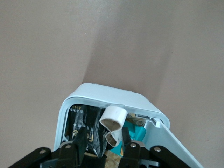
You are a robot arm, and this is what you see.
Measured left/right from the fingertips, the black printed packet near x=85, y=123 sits 2.3 centimeters to the left.
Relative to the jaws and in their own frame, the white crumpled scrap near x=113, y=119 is 1.2 centimeters to the right, 2.3 centimeters up and 1.1 centimeters back.
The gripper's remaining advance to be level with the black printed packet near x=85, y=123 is 0.9 centimeters.
